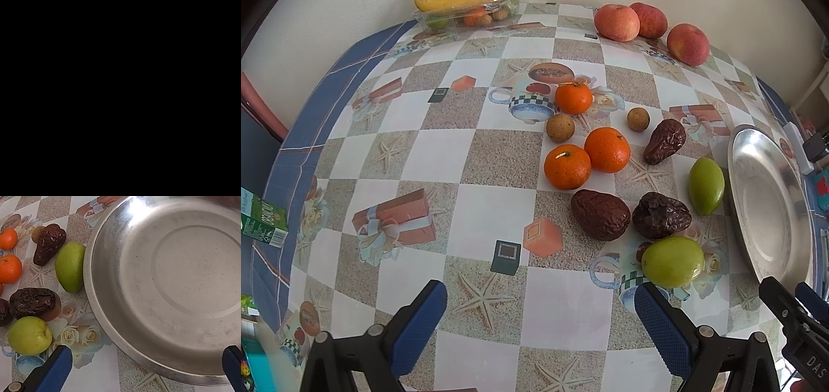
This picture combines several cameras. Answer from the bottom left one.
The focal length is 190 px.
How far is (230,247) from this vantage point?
18.3cm

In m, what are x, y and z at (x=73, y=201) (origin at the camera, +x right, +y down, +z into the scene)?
(-0.077, -0.142, 0.262)

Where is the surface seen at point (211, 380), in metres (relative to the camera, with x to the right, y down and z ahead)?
(0.063, 0.062, 0.113)

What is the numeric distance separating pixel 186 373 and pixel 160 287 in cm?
9.1

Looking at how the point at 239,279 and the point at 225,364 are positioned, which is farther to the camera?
the point at 239,279

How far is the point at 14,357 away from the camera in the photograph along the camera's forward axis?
0.620 feet

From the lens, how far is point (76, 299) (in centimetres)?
19.9

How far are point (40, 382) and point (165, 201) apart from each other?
227mm

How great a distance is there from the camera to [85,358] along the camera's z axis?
173 millimetres

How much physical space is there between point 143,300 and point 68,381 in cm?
11.0

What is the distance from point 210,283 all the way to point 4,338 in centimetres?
24.9

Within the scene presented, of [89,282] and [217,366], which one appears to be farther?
[89,282]

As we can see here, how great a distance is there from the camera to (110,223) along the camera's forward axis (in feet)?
0.64

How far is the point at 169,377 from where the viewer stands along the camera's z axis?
12.1cm

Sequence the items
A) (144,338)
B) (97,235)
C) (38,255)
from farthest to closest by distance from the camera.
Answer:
(38,255) → (97,235) → (144,338)

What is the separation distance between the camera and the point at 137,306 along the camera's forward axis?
181 millimetres

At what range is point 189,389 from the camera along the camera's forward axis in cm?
14.2

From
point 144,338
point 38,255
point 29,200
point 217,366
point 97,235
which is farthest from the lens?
point 29,200

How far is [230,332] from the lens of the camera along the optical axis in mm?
151

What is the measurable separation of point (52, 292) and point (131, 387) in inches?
4.94

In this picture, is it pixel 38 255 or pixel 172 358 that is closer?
pixel 172 358

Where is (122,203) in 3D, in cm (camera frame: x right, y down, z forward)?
(0.0, -10.2, 19.8)

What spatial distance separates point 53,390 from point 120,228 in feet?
0.57
